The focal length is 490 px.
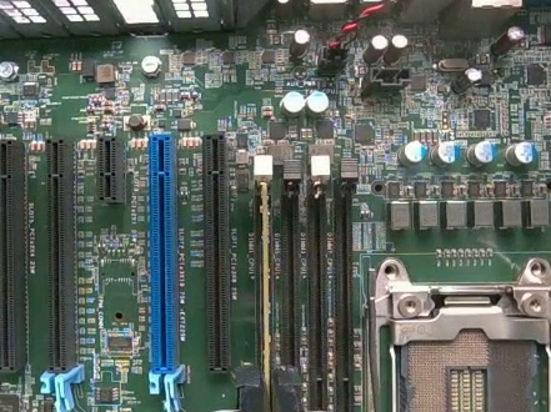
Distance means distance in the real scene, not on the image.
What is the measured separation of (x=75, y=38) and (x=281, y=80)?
0.085 meters

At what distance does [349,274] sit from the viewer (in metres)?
0.192

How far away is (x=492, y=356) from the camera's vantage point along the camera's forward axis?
19.1 centimetres

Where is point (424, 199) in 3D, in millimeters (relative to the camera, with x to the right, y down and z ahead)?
(57, -3, 196)

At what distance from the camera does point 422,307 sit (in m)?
0.191

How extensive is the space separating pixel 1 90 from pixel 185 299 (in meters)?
0.113

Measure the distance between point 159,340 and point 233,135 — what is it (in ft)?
0.275

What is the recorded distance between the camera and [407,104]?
198 mm

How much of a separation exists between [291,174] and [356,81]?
0.051 metres

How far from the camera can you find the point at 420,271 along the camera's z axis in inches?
7.66

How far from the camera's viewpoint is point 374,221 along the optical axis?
0.195 meters

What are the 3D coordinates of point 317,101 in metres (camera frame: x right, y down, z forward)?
(0.016, -0.039, 0.188)

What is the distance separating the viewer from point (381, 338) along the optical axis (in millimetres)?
191

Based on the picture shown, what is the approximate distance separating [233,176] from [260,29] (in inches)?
2.35

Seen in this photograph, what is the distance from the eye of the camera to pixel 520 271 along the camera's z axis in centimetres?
19.6

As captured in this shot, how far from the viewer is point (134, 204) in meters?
0.192

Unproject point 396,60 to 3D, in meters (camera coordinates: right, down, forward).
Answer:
(0.047, -0.056, 0.196)

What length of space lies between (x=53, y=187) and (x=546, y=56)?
7.84 inches
